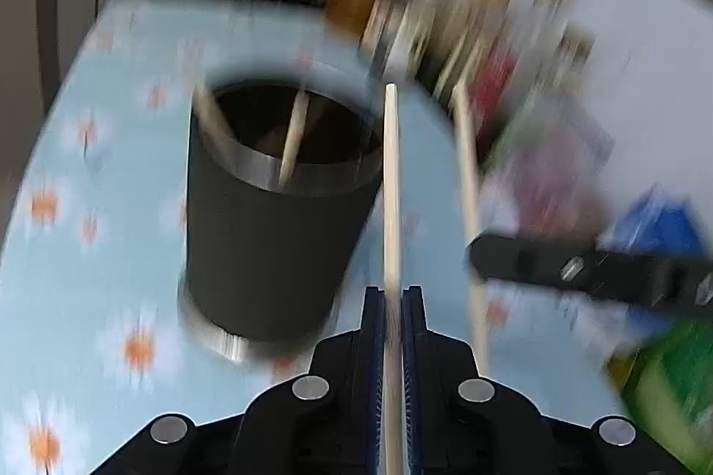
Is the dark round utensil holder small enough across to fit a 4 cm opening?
no
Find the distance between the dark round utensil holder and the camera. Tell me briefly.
The dark round utensil holder appears at a camera distance of 21.1 cm.
